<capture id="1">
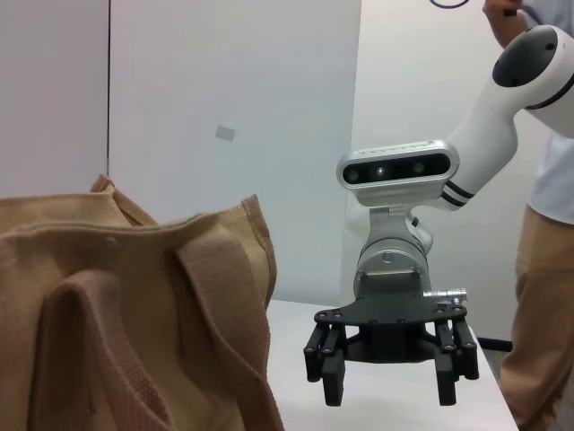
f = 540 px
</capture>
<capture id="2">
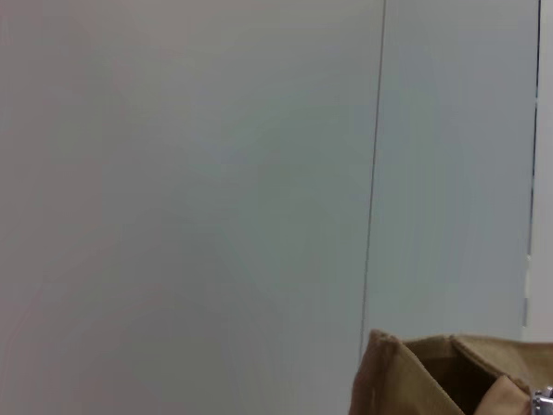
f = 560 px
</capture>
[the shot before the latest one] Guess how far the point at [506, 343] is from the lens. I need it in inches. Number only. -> 92.0
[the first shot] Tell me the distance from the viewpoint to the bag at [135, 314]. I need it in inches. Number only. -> 9.9
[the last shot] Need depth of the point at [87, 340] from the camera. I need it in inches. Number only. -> 15.4
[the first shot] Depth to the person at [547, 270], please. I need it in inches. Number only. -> 44.8
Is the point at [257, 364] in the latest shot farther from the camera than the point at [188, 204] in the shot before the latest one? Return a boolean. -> False
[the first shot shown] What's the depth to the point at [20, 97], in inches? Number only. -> 26.1
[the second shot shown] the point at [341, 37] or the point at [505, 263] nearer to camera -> point at [341, 37]
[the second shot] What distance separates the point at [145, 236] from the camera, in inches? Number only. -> 16.4
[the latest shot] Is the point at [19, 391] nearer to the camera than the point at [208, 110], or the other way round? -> point at [19, 391]
